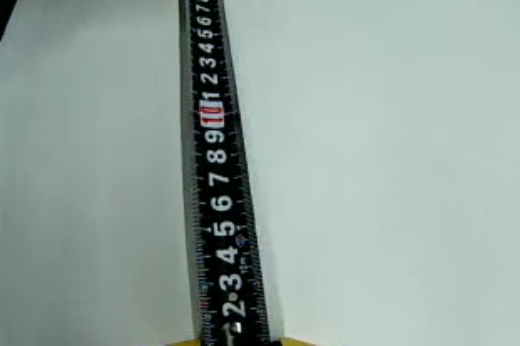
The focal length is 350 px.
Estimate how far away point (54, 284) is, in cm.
13.6
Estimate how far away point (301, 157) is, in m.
0.155
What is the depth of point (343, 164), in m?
0.153
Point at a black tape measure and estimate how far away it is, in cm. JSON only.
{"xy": [224, 249], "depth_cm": 12.1}
